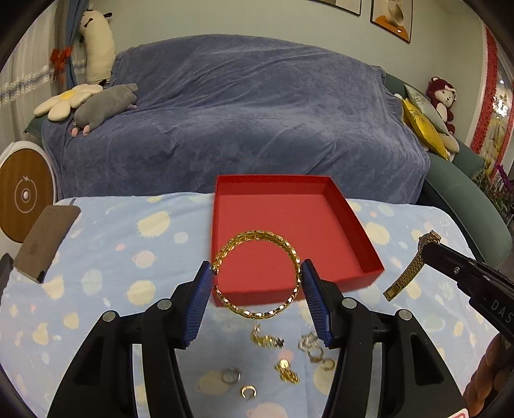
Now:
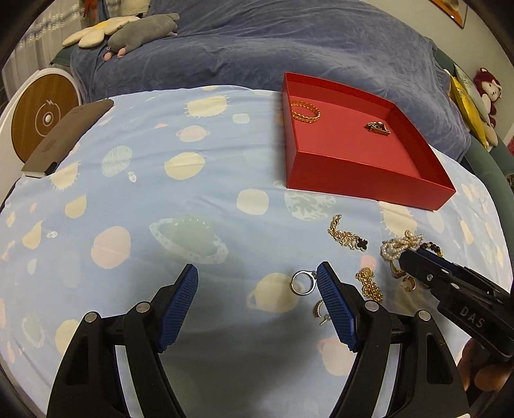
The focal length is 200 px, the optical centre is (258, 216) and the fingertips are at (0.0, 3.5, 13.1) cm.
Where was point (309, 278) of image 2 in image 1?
[235, 374]
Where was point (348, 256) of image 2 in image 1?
[266, 355]
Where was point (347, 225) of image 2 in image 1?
[266, 329]
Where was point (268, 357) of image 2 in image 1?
out of view
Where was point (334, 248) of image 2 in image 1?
[255, 350]
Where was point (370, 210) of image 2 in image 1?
[288, 313]
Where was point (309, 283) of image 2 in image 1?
[235, 376]
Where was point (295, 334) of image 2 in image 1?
[228, 407]
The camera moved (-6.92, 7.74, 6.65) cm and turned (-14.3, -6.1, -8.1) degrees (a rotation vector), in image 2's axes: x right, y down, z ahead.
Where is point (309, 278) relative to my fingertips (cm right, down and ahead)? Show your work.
In image 1: (235, 374)
Lens distortion: too large to triangulate
Estimated depth ≈ 15.3 cm
Right of the camera ≈ 4.2 cm
Down from the camera ≈ 5.1 cm
From the fingertips = (right, down, depth) - fingertips = (4.2, 5.1, 15.3) - (0.0, 3.5, 13.1) = (4.2, 1.6, 2.2) cm
Between the fingers? no
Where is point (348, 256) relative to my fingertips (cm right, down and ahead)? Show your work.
In image 1: (266, 355)
Lens distortion: too large to triangulate
Estimated depth ≈ 16.7 cm
Right of the camera ≈ 8.3 cm
Down from the camera ≈ 3.7 cm
From the fingertips = (right, down, depth) - fingertips = (8.3, 3.7, 16.7) - (0.0, 3.5, 13.1) = (8.3, 0.2, 3.6) cm
Between the fingers? no
